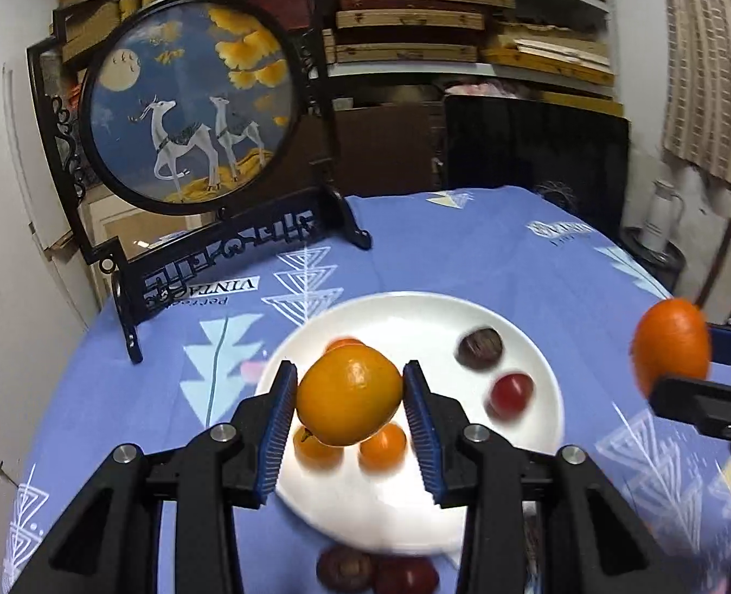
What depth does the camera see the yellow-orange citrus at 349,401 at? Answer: Around 106 mm.
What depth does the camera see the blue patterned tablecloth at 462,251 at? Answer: Around 490 mm.
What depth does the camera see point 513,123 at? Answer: Around 1019 mm.
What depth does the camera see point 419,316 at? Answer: Around 352 mm.
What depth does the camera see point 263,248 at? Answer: Around 494 mm.
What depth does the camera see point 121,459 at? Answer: Around 59 mm.
